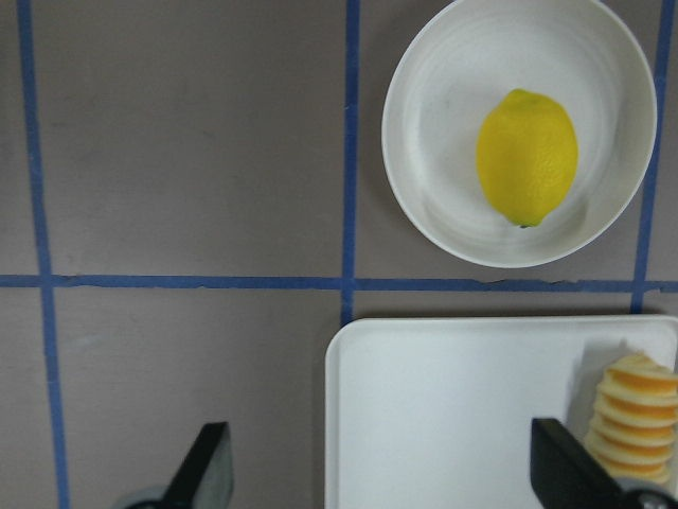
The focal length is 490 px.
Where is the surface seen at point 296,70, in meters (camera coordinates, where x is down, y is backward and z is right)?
(-0.136, -0.364, -0.033)

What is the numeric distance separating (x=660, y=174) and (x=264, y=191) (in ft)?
1.017

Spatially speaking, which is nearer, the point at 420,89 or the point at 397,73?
the point at 397,73

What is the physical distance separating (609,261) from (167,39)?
380 millimetres

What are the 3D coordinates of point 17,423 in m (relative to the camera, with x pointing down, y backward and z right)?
(0.141, -0.407, -0.269)

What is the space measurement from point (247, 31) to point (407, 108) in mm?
129

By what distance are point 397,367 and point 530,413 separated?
0.395 feet

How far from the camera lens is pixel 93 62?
1.177ft

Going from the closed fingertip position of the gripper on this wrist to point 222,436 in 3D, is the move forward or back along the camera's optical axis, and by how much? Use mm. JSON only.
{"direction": "back", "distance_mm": 22}

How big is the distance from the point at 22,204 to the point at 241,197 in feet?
0.546

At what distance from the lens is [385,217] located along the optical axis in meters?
0.385

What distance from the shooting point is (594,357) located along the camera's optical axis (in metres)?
0.408

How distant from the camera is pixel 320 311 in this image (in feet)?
1.303

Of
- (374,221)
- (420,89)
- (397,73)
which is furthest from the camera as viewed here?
(374,221)

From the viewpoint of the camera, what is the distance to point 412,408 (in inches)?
16.20

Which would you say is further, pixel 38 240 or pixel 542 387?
pixel 542 387

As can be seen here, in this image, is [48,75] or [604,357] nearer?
[48,75]

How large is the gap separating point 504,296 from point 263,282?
19.5 centimetres

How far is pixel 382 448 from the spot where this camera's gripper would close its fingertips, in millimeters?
279

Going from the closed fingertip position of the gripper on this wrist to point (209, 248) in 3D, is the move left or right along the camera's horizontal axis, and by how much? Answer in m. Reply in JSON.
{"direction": "left", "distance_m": 0.115}

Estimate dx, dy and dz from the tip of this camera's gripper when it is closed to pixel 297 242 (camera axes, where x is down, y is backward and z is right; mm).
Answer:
(-67, -226, -46)

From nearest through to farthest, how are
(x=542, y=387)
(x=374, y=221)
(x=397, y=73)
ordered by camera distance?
(x=397, y=73)
(x=374, y=221)
(x=542, y=387)

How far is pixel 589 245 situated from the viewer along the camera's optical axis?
1.290ft

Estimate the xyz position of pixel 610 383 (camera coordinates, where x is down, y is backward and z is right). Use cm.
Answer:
(10.2, -38.9, 21.3)

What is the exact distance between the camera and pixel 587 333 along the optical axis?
40.4 cm

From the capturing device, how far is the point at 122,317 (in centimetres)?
39.3

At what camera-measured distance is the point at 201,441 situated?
13.3cm
